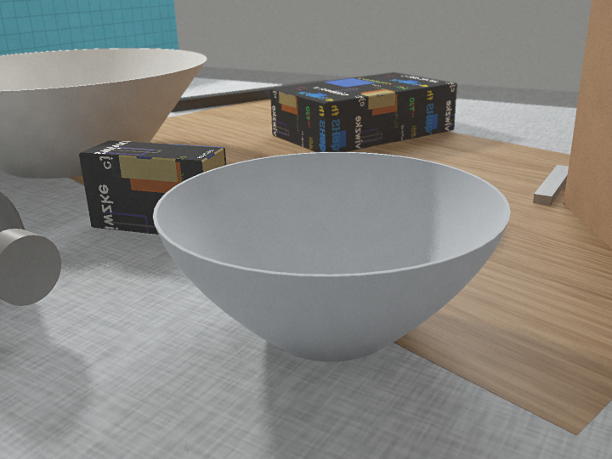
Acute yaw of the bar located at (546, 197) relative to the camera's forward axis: 32°
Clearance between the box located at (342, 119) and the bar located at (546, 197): 13.8 cm
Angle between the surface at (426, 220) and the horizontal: 55°
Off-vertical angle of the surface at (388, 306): 27°
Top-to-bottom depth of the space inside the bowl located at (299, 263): 5.1 cm
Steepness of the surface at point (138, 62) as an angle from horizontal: 51°
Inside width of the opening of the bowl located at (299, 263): 13.2 cm
